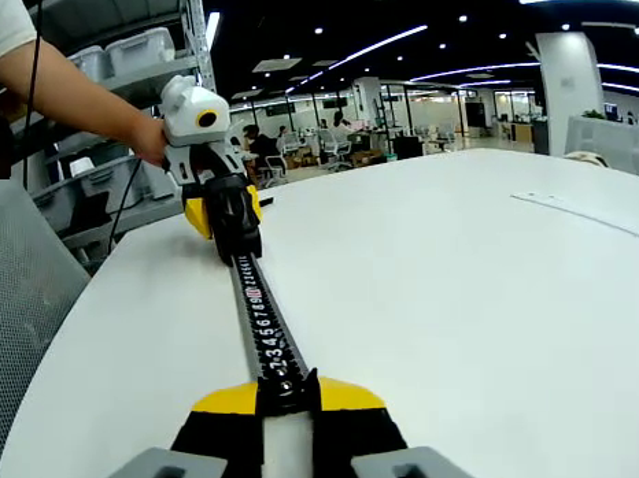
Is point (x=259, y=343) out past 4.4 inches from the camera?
Yes

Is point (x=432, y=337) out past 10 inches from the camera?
No

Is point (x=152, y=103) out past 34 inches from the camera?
Yes

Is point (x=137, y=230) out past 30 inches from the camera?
No

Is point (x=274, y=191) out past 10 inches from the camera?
Yes

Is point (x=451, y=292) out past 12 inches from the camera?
No

